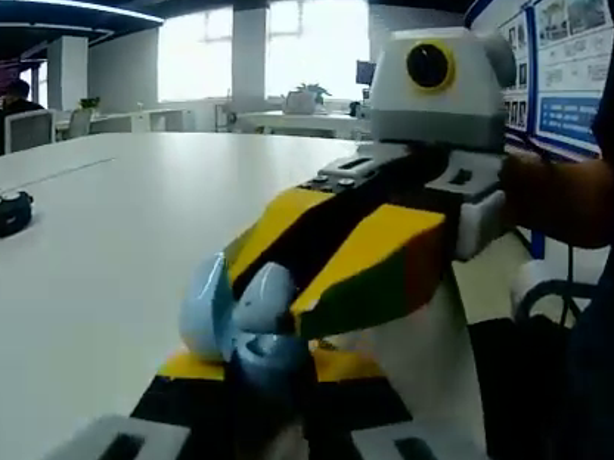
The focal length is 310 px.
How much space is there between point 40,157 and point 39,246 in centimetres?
58.9

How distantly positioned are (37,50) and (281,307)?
25.532 ft

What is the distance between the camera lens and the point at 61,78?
4.071 m

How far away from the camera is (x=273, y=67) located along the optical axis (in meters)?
4.507

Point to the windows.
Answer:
(306, 52)

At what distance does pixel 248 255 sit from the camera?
3.35 inches

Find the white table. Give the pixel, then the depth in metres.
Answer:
(84, 314), 0.134 metres

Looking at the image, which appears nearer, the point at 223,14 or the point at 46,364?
the point at 46,364

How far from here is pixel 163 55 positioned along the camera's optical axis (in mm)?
4735

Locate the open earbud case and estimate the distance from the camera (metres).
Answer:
(3,213), 0.186 metres

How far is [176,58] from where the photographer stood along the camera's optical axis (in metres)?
4.730

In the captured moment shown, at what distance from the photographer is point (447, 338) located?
0.471ft

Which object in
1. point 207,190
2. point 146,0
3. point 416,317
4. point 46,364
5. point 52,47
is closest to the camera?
point 46,364

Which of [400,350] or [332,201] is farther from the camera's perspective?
[400,350]

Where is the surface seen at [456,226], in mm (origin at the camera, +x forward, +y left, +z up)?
(98, -51, 0)

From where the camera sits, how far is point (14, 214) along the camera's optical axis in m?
0.197

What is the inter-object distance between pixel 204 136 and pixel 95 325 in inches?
30.65

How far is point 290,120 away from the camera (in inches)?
85.24

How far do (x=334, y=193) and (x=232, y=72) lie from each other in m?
5.359

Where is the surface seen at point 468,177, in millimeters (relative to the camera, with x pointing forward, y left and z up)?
(112, -66, 19)
